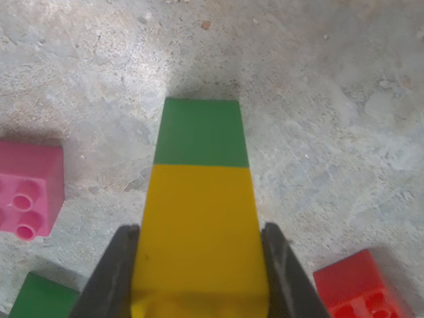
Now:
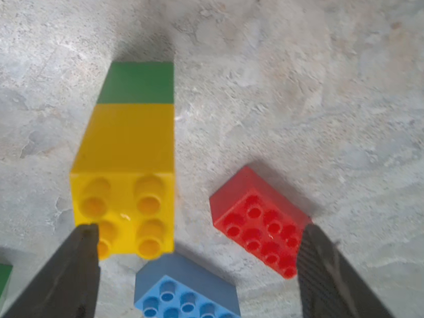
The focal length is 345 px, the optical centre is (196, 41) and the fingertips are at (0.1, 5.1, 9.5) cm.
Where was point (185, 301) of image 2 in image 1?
out of view
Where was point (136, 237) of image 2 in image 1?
out of view
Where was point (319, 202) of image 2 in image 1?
out of view
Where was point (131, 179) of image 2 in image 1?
out of view
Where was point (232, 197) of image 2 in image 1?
[351, 288]
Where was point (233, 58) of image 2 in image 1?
[397, 138]
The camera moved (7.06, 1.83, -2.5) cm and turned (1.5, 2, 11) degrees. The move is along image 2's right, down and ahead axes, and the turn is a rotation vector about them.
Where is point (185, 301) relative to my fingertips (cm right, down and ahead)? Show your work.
In image 1: out of view, so can't triangulate
Depth ~ 21.4 cm
Right of the camera ~ -0.6 cm
Down from the camera ~ 15.1 cm
From the fingertips = (right, down, depth) - fingertips = (-0.6, 15.1, 21.4) - (0.1, 5.1, 9.5) = (-0.7, 10.0, 11.9) cm
Would the fingertips close on that exact spot? no
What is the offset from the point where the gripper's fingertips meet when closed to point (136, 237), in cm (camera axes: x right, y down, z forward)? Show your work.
In image 1: out of view, so can't triangulate
Depth ~ 11.0 cm
Right of the camera ~ -1.9 cm
Down from the camera ~ 5.8 cm
From the fingertips = (right, down, depth) - fingertips = (-1.9, 5.8, 11.0) - (0.1, 5.1, 9.5) = (-2.0, 0.7, 1.5) cm
Would the fingertips close on that exact spot? maybe
